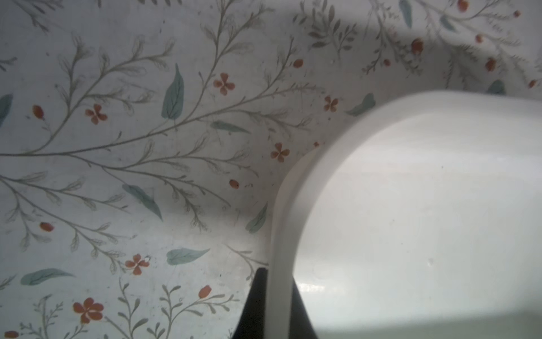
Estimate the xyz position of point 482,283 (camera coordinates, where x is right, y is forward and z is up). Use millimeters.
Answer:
(154, 137, -78)

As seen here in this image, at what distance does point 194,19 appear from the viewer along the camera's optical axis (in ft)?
0.430

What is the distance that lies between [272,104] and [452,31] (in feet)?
0.550

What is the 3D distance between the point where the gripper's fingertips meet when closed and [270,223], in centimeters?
6.0

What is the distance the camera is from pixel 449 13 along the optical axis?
0.160 meters

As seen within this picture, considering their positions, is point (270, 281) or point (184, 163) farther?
point (184, 163)

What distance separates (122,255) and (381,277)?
0.184 m

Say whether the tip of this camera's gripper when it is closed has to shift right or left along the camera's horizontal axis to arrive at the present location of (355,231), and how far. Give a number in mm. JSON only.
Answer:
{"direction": "right", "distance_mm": 54}

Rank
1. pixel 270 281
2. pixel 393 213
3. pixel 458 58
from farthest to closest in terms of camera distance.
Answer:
pixel 458 58 > pixel 393 213 > pixel 270 281

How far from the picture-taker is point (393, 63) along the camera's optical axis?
0.157 m

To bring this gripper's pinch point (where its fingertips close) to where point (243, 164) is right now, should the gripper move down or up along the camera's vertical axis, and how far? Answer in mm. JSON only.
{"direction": "up", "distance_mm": 53}

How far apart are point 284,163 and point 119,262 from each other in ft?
0.464

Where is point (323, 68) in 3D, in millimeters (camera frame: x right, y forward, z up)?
(41, 148, 73)

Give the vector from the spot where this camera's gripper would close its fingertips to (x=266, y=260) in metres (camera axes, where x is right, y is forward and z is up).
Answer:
(-0.003, 0.062, -0.020)

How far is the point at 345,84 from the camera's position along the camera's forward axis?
152 mm

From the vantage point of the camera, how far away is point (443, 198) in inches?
4.99

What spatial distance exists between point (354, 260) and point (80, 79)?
0.211m

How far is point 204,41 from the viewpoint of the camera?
0.134 m

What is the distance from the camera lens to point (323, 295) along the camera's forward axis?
0.123 m

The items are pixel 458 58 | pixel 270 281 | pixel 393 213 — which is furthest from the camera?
pixel 458 58

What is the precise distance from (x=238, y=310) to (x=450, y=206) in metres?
0.174

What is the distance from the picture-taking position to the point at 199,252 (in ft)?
0.486

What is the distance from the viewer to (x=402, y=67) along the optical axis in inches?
6.23

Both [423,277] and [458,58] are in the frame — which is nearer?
[423,277]

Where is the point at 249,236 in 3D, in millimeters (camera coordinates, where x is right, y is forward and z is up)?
(-17, 153, -51)

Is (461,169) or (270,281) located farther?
(461,169)

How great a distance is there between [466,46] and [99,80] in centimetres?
29.1
